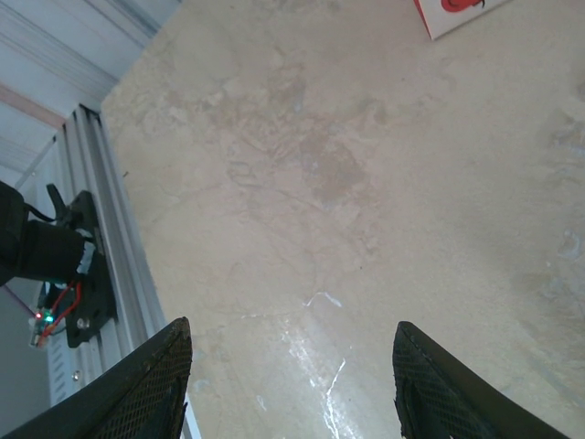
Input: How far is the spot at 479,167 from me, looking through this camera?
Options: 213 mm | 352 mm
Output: 213 mm
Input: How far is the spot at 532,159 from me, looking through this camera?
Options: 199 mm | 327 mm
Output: 199 mm
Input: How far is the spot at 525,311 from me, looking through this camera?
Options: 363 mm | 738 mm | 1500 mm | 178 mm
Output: 178 mm
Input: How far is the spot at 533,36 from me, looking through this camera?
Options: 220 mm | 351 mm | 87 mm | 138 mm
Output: 220 mm
